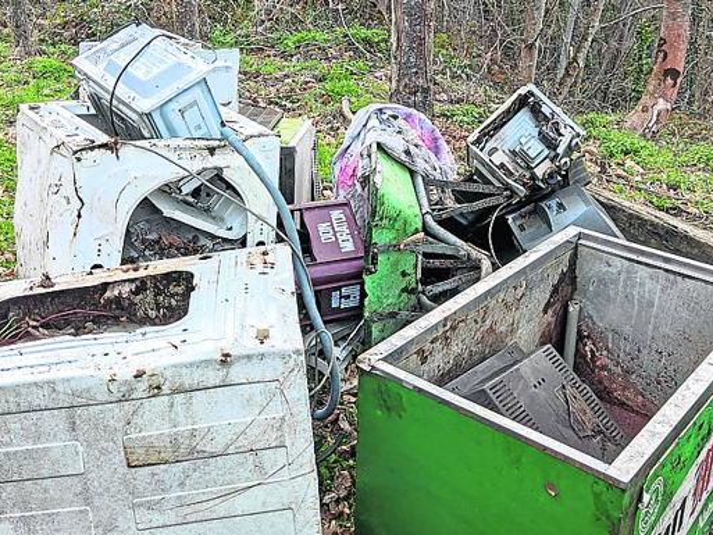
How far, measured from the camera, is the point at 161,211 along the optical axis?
3354 millimetres

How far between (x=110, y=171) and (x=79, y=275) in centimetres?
52

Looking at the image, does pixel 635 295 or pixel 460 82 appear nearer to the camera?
pixel 635 295

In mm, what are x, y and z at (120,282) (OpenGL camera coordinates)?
(-770, -50, -2700)

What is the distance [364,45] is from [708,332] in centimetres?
772

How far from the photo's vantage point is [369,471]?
2.62 metres

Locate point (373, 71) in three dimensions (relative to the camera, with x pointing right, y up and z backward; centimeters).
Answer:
(18, 218, -926)

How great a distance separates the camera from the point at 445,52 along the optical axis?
35.0ft

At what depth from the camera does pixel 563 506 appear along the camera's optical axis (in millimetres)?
2094

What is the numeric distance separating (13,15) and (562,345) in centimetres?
926

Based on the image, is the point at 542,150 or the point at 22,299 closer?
the point at 22,299

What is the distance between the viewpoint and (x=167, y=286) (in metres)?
2.70

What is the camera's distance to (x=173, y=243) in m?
3.42

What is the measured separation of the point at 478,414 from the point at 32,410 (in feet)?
3.76

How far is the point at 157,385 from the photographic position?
212 centimetres

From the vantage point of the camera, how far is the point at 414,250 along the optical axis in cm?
375

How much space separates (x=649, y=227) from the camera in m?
4.68

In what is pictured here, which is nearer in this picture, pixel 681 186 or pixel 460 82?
pixel 681 186

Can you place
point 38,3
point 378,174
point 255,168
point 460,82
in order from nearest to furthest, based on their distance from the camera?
point 255,168, point 378,174, point 460,82, point 38,3

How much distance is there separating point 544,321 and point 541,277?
0.25 meters

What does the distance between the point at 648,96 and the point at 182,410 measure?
7929 mm

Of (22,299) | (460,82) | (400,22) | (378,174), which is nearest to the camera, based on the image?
(22,299)

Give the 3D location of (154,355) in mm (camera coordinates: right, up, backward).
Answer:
(-528, -230, -2174)
